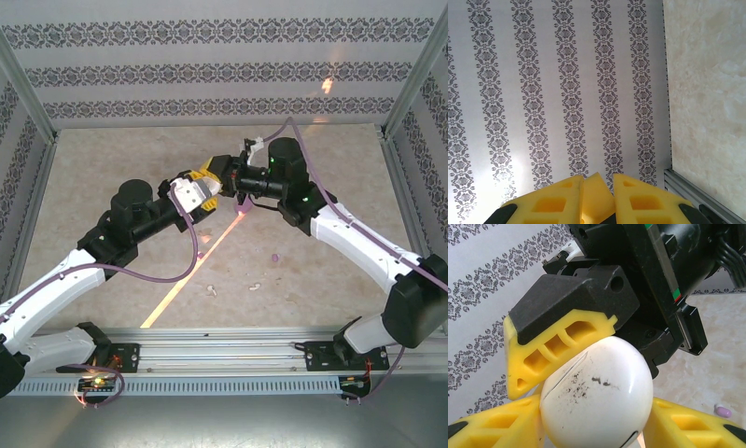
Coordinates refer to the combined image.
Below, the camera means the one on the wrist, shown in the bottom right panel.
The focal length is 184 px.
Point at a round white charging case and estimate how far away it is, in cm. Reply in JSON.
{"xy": [597, 397], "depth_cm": 6.8}
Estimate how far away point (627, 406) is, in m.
0.065
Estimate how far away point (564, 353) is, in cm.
7.7
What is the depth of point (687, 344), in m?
0.111
